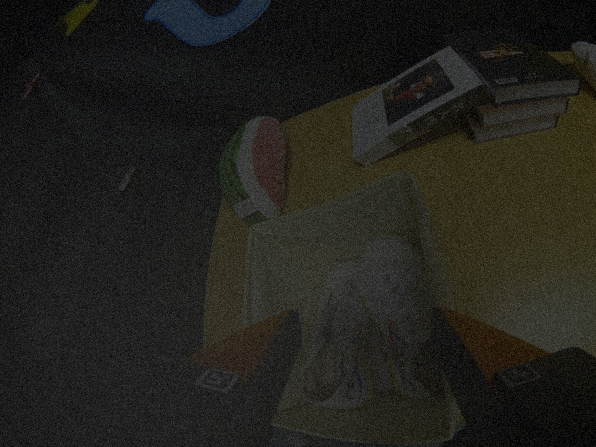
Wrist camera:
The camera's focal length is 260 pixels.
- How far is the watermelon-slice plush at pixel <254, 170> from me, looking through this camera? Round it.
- About 49 cm.
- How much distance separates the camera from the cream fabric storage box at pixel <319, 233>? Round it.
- About 31 cm.
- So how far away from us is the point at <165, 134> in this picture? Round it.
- About 78 cm.
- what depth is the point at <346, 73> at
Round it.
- About 60 cm.
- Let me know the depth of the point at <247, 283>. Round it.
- About 29 cm.
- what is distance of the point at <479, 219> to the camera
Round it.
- About 31 cm.
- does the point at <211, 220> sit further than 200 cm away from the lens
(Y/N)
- N.
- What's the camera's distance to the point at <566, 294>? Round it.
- About 19 cm.
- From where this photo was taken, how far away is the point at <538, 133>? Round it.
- About 28 cm.
